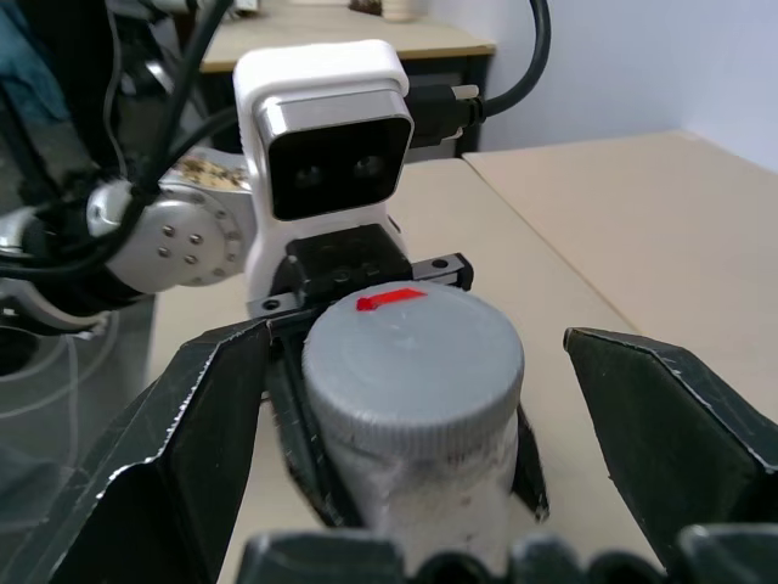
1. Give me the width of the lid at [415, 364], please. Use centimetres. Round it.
Around 4 cm, I'd say.
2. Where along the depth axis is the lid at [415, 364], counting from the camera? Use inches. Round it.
About 4 in from the camera.
